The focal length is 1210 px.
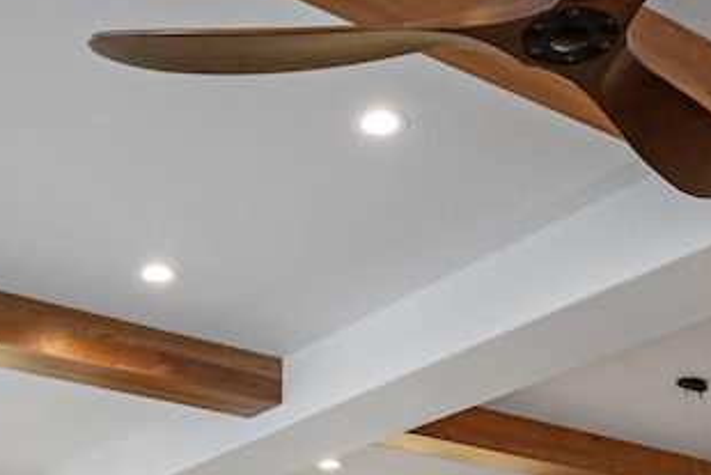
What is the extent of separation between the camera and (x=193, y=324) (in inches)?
185

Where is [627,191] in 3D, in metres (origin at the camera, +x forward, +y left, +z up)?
(3.68, -0.82, 0.14)

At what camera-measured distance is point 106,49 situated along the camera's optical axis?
1.64 meters

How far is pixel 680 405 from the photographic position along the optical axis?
18.1ft

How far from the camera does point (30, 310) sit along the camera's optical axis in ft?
14.7

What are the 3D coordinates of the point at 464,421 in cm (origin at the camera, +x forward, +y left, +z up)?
(529, -48, -80)

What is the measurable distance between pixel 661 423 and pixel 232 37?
4.59 meters

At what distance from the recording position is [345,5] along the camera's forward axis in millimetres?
2561

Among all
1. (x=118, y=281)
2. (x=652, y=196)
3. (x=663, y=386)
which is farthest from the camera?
(x=663, y=386)

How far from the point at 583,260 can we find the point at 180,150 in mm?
1282

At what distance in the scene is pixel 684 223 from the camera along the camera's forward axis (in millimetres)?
3444

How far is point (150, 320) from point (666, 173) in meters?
2.88

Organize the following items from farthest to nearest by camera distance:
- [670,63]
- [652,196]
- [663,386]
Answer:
[663,386] → [652,196] → [670,63]

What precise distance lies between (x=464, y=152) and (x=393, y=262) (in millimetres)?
763

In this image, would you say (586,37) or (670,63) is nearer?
(586,37)

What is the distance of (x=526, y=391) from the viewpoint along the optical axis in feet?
17.4

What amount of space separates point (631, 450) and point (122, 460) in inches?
99.5

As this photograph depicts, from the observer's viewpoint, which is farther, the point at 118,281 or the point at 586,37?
the point at 118,281

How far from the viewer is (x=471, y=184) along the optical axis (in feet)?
12.1

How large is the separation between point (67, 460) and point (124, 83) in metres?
3.71

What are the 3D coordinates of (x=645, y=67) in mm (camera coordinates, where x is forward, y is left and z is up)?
(1876, -449, 263)

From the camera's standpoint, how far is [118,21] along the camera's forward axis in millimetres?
2930

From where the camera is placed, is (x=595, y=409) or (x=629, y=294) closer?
(x=629, y=294)
